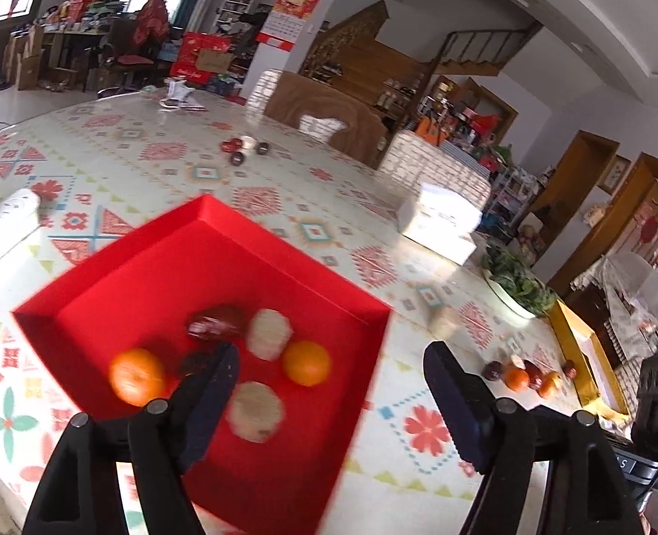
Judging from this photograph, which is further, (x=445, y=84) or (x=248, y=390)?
(x=445, y=84)

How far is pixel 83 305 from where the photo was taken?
0.173 metres

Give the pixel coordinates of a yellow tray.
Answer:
(581, 351)

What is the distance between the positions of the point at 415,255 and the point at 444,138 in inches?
103.84

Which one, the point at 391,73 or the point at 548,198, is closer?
the point at 548,198

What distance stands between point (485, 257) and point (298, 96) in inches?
29.70

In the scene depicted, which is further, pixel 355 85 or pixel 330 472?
pixel 355 85

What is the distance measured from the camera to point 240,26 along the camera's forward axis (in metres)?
2.017

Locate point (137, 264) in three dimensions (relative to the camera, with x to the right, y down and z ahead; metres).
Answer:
(-0.171, -0.002, 0.227)

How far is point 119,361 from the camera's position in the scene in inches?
5.48

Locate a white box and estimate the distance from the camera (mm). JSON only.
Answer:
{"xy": [440, 225], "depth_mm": 490}

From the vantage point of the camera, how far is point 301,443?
18.3cm

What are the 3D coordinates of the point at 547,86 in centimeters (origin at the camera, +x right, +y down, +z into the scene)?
(339.5, -281.0, 305.4)

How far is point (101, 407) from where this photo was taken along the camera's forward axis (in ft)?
0.437

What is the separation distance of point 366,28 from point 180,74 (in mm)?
3067

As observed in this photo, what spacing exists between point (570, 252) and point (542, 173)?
5.446 feet

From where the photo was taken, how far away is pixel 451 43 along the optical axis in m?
3.366

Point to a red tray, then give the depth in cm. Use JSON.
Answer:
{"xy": [106, 278], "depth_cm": 20.0}

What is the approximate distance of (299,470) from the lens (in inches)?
6.55

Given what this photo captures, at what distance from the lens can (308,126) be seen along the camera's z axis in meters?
0.897
